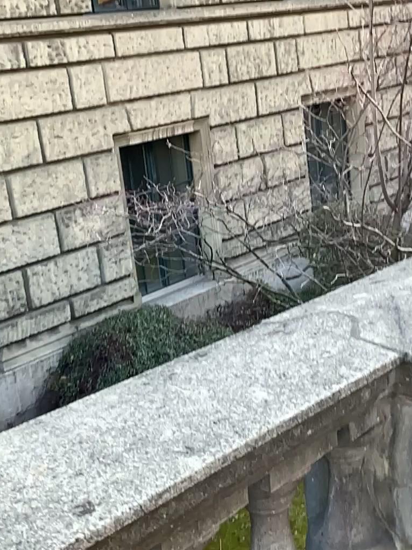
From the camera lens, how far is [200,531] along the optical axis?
140cm

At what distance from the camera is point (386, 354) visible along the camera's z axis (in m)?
1.51

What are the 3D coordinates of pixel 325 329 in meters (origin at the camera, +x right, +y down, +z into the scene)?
(0.23, 0.10, 1.64)

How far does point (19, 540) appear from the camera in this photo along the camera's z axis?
103 centimetres

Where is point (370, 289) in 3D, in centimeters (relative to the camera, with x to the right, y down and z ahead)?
(36, 3, 186)

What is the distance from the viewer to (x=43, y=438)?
130 centimetres

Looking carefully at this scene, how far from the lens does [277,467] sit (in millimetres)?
1520

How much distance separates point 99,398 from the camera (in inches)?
56.6

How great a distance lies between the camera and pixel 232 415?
52.0 inches

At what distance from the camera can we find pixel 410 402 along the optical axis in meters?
1.70

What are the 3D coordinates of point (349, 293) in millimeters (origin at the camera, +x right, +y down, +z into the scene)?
(313, 40, 1852)

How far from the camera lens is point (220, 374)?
146cm
